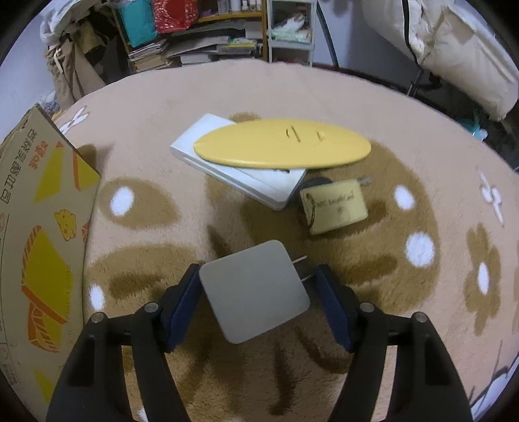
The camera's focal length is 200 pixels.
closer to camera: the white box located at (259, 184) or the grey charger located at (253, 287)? The grey charger
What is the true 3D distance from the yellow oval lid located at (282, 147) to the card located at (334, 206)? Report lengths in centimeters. 5.4 centimeters
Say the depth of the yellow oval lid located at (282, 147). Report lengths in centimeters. 13.5 centimeters
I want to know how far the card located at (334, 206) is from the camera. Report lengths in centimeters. 12.8 centimeters
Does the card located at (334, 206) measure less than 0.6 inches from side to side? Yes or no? No
